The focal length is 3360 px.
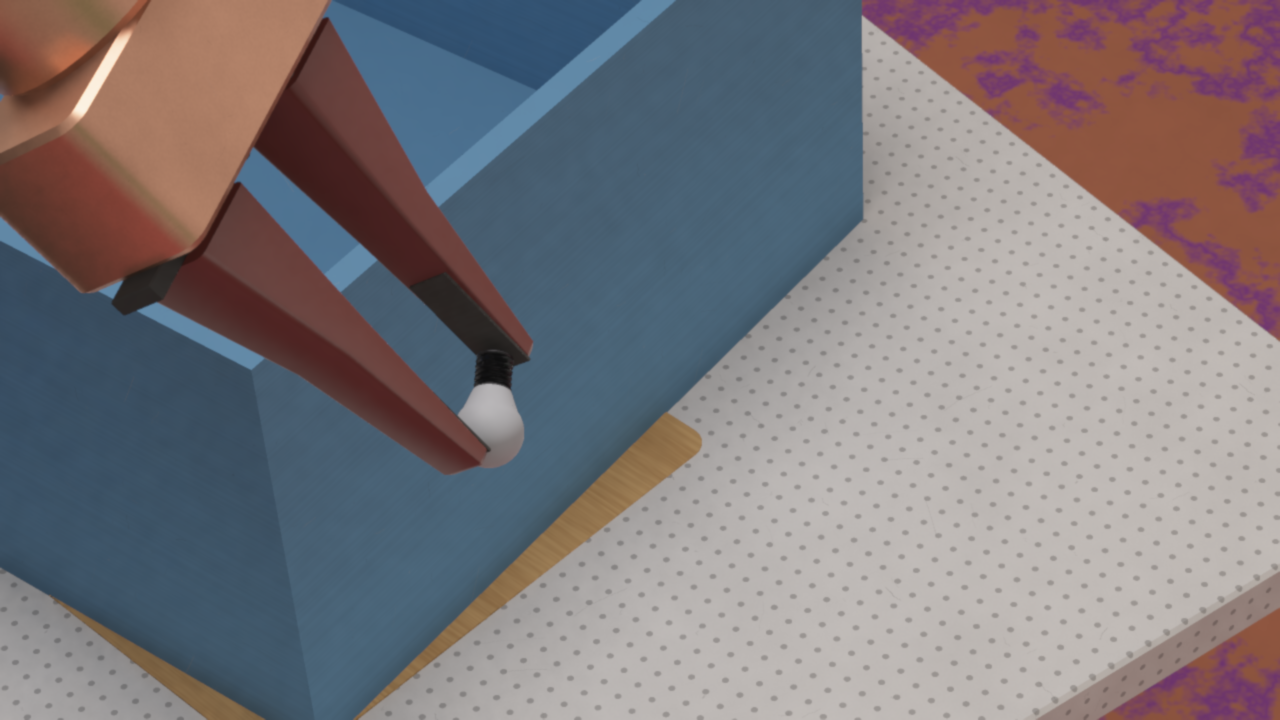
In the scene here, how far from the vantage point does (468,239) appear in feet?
4.345

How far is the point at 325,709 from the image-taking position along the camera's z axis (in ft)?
4.517

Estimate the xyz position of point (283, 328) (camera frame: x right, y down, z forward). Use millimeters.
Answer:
(-102, -9, 960)

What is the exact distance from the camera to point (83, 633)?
1443 millimetres

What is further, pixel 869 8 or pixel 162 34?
pixel 869 8

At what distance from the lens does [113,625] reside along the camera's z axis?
4.717 ft

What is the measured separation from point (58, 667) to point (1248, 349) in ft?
1.813

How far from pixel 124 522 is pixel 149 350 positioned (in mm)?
123

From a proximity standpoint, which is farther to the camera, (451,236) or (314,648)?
(314,648)

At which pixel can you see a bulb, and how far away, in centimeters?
(494, 408), 101.5 centimeters

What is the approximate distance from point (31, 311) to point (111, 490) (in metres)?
0.090

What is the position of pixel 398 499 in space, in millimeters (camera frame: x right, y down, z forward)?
(-98, 56, 1359)

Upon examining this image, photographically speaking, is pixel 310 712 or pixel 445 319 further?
pixel 310 712

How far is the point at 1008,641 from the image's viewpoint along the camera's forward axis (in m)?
1.413

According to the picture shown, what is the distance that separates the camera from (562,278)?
1.397 m

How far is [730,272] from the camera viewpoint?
4.985 ft

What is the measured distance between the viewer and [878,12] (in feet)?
10.222

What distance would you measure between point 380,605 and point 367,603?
1.0 cm
